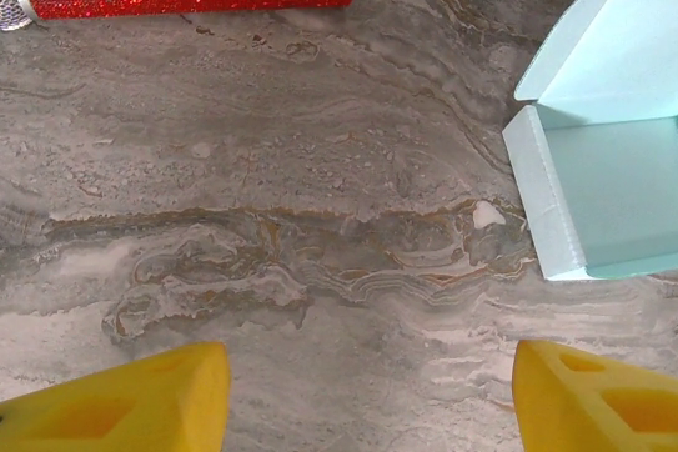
Suppose someone pokes the lid located at x=666, y=25 so it slides left in the picture; does it go toward the centre or away from the centre of the frame?
=> toward the centre
Is 'go left' good advice for getting the gripper to the lid located at x=666, y=25, judging by the camera view?
=> no
